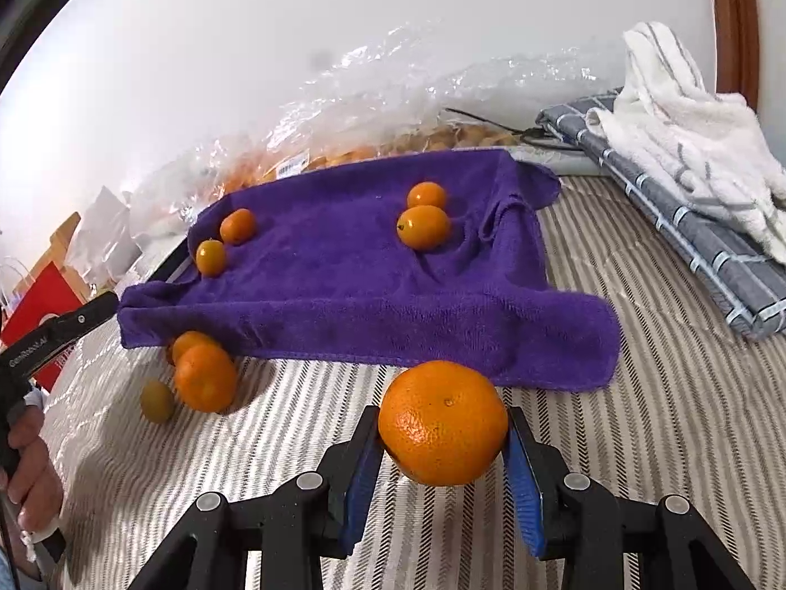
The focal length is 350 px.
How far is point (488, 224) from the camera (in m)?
0.21
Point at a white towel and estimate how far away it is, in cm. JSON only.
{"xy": [704, 125], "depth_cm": 16.2}
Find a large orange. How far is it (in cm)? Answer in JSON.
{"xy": [443, 423], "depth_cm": 9.7}
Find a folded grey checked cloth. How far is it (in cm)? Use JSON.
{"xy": [716, 238], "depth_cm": 16.1}
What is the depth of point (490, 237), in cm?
20.3
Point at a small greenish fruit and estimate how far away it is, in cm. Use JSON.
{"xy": [156, 402], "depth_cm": 15.9}
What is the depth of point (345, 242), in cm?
25.9
